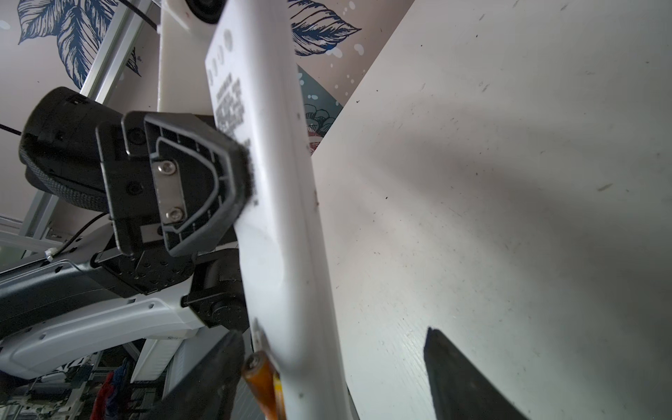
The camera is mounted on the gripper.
**Depth of the remote control seen at x=284, y=218 from the viewer? [centimeters] Roughly is fine. Just the number.**
7

**Give the depth of pixel x=380, y=215 relative to the camera. [centimeters] Roughly is fine. Just the number.**
32

**Which of pixel x=208, y=146 and pixel x=134, y=69 is at the greater distance from the camera?**
pixel x=134, y=69

**please estimate depth for pixel x=547, y=90
[centimeters] Roughly is fine. Just the number.**
23

